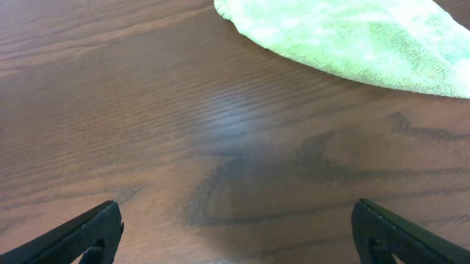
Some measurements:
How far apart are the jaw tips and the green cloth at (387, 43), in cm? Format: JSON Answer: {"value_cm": 18.2}
